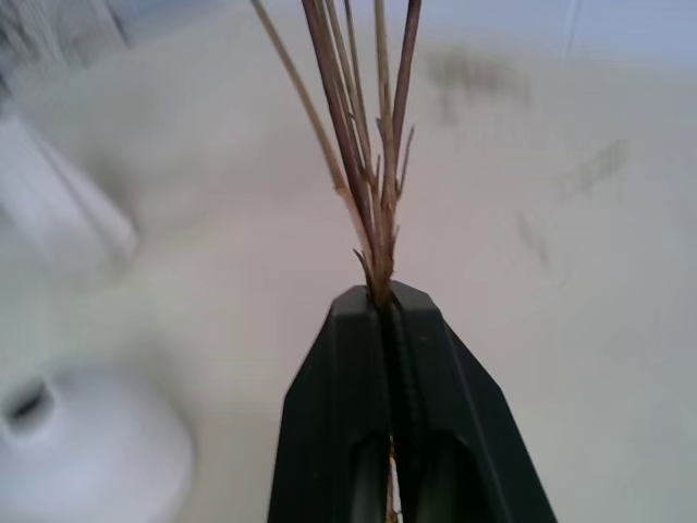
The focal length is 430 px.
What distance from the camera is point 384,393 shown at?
0.062 meters

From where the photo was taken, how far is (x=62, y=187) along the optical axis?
32.2 centimetres

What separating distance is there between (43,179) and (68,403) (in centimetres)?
21.1

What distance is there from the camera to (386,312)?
0.084 meters

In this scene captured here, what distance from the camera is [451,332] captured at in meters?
0.073

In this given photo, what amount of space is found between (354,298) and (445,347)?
0.072 ft

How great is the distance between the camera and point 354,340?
71 mm

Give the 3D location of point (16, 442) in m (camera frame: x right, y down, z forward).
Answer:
(-0.132, 0.075, 0.173)

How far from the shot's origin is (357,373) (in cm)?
6.5

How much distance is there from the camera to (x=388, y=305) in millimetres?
84

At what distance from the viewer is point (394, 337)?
74 millimetres

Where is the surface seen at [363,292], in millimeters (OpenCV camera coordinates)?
(4, 6, 87)

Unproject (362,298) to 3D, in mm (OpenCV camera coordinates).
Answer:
(4, 7, 84)

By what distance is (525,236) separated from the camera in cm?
30.6
